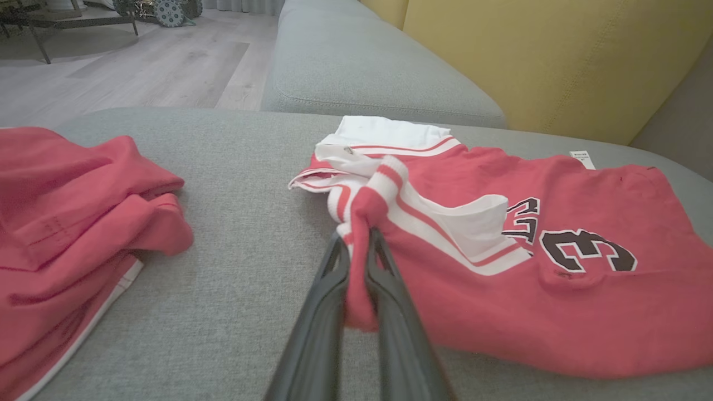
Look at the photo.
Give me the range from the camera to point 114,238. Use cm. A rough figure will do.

14

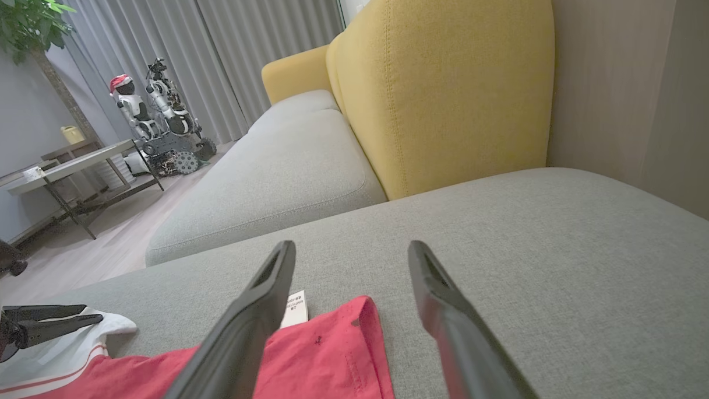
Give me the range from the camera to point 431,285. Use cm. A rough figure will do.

9

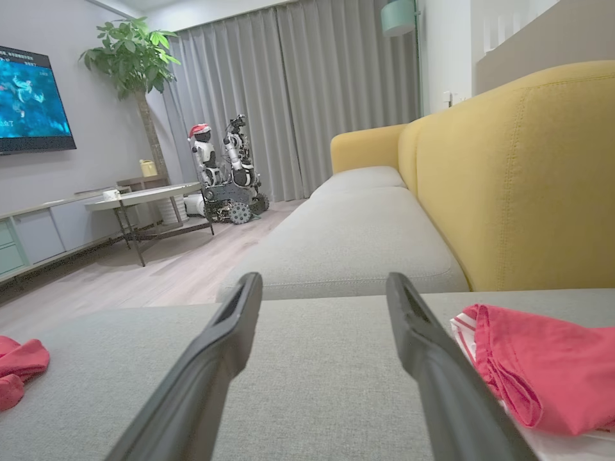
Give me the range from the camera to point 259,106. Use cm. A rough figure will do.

379

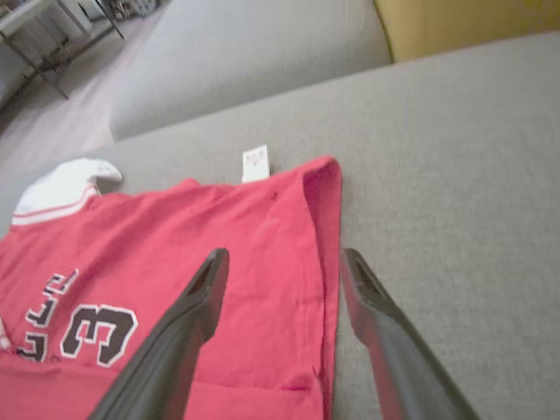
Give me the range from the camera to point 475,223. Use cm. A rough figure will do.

18

